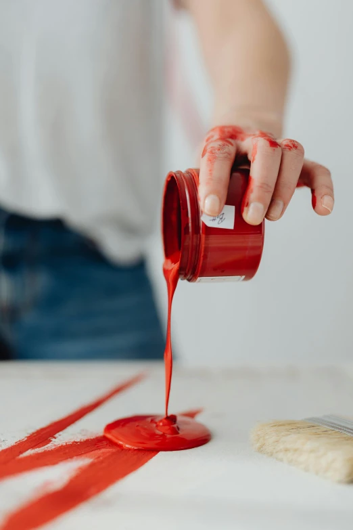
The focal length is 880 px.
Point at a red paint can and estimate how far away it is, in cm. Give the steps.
Location: (209, 233)
Opposite edges: (167, 175), (245, 279)
Apparent span = sqrt((245 - 167)^2 + (279 - 175)^2) = 130 px
Physical span ≈ 9.5 cm
Distance from the camera = focal length * physical span / apparent span = 880 * 9.5 / 130 = 64.3 cm
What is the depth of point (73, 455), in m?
0.638
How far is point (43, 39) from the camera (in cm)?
88.2
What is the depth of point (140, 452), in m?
0.647
